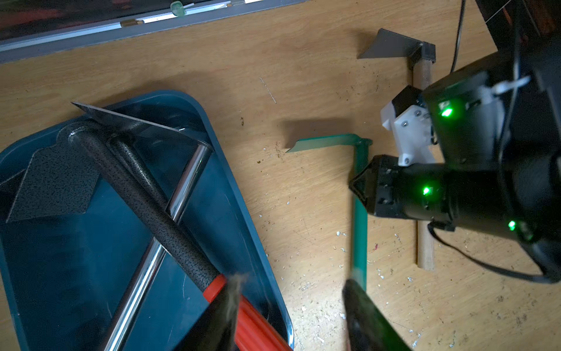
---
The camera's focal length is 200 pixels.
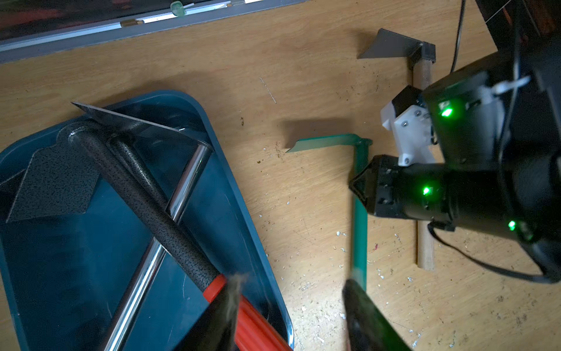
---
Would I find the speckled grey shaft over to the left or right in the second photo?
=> left
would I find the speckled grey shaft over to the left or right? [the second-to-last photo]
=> left
